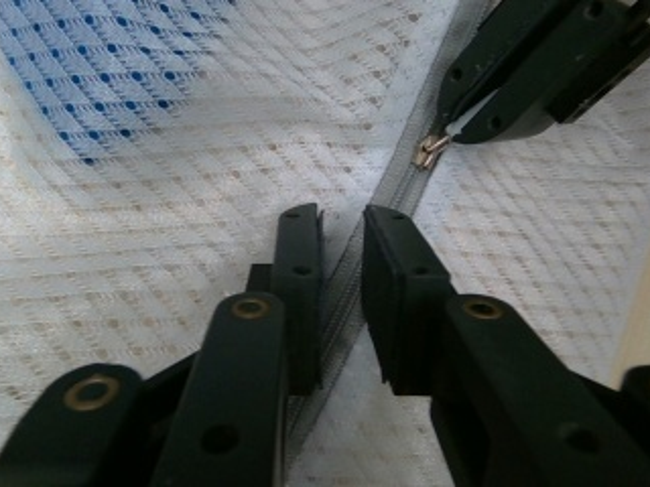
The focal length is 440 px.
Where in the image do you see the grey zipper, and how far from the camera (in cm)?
(388, 191), 11.2 cm

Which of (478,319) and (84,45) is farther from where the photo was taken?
(84,45)

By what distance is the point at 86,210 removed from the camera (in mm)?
105

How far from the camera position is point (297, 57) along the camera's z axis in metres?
0.121

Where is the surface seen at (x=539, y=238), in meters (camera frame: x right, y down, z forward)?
(0.060, -0.001, 0.125)

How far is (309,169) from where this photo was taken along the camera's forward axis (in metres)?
0.116

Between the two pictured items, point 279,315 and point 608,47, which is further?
point 608,47

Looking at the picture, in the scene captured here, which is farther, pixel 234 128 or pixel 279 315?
pixel 234 128

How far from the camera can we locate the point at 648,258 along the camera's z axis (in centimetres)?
13.2

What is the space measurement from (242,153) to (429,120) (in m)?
0.052

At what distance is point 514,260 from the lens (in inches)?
4.84

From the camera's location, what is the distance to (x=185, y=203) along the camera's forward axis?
109 millimetres

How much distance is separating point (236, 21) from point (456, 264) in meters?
0.088

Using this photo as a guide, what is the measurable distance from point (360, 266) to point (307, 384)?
42mm

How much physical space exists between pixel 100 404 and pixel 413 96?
0.107 m

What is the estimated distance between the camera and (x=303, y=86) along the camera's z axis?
0.120 m

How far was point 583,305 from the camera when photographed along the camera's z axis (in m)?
0.125

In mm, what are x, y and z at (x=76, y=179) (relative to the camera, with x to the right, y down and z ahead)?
(-60, -15, 104)
